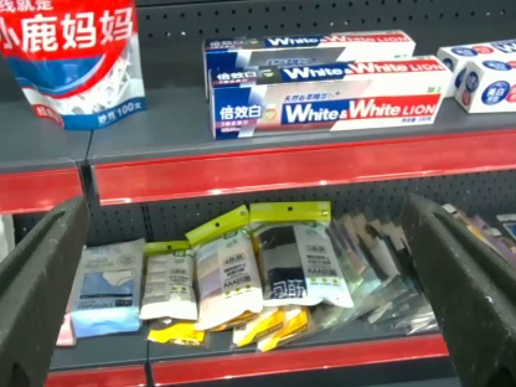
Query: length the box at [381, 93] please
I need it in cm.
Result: approx. 22.0cm
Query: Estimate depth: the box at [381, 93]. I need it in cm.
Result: approx. 38.2cm
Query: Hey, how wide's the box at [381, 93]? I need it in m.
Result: approx. 0.063m
